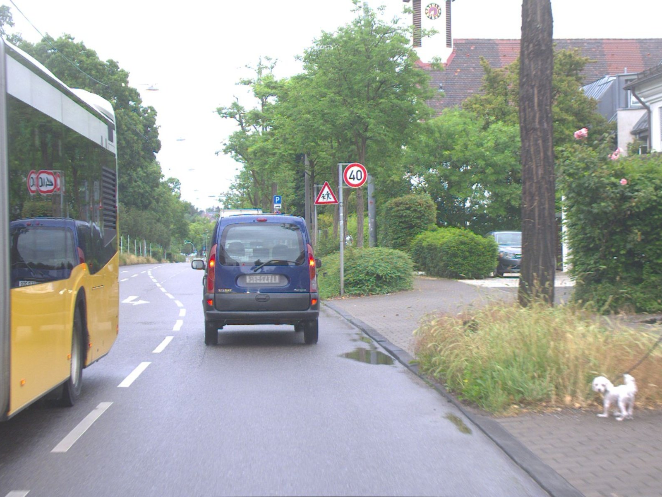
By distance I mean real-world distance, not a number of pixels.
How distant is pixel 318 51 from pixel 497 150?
71.1ft

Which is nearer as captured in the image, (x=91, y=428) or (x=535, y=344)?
(x=91, y=428)

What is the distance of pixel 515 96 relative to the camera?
59.6 m

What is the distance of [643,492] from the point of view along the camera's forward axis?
8.09m

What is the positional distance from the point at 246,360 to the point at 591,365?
22.5ft

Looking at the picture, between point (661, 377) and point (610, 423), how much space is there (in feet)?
3.32

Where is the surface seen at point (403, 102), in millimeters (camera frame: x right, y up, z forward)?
(1809, 3646, 35595)

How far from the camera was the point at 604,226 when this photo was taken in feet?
80.9

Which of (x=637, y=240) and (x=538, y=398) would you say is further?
(x=637, y=240)

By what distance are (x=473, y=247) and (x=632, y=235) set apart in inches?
628

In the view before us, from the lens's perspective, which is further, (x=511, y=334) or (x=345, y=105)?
(x=345, y=105)

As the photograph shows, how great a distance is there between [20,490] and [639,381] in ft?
15.4

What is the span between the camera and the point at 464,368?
1304 cm

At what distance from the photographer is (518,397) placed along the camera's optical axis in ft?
38.2

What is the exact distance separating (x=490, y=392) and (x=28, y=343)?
4.13m

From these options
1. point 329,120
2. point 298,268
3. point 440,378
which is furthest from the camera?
point 329,120

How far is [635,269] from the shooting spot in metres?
24.8

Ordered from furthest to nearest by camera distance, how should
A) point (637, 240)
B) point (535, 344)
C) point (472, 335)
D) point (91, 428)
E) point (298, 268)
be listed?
point (637, 240), point (298, 268), point (472, 335), point (535, 344), point (91, 428)

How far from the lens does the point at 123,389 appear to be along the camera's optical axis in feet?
45.9

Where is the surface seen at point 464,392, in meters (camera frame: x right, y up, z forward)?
(1.23, -1.32, 13.13)

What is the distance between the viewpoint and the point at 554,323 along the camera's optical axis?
12.2m

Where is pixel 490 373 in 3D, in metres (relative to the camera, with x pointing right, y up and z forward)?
(1.38, -1.07, 12.23)

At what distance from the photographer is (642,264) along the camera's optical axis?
25087mm
